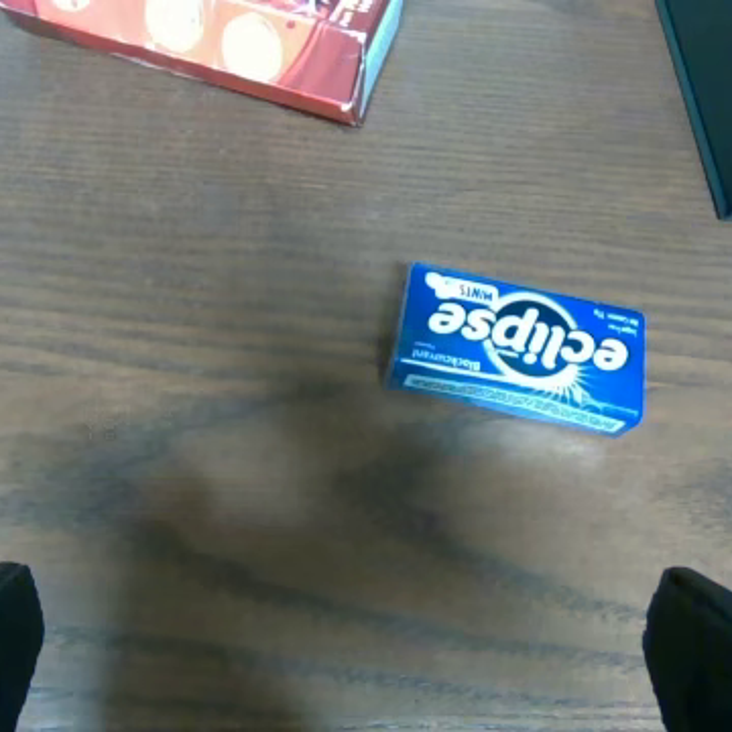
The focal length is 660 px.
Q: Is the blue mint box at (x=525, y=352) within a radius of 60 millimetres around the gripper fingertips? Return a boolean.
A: False
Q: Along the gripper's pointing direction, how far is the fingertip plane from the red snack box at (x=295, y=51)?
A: 181 millimetres.
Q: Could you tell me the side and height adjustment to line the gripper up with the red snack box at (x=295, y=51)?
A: Left by 14 millimetres, then up by 70 millimetres.
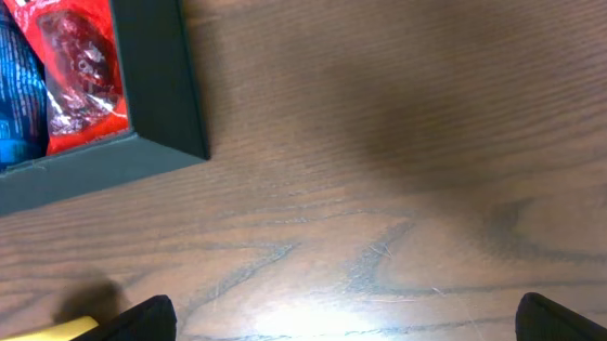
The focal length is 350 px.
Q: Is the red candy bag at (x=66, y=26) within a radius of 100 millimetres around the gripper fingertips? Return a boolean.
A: False
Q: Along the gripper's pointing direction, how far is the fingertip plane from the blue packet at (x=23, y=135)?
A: 166 millimetres.
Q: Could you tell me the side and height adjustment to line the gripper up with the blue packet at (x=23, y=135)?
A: Left by 224 millimetres, then up by 6 millimetres.
